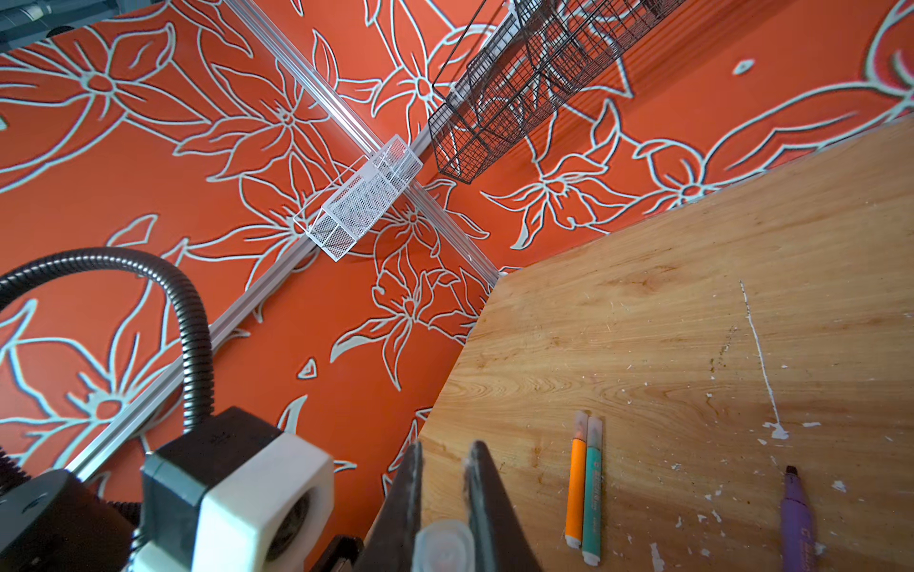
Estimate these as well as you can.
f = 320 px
If the camera were centred on the purple pen at [798, 535] and should pan to centre the orange pen at [579, 445], which pan direction would be an error, right or left?
Right.

If the arm adds an item to the right end of the row formed by the cap at [442, 553] and the purple pen at [798, 535], which one does it go next to, the purple pen at [798, 535] or the cap at [442, 553]?
The purple pen.

In a nearest-first ordering of the orange pen at [579, 445] and the cap at [442, 553] by distance from the camera, would placing the cap at [442, 553] second be wrong or correct?
Wrong.

Reading the camera's view from left to right, is the gripper reached before the orange pen at [579, 445]?
Yes.

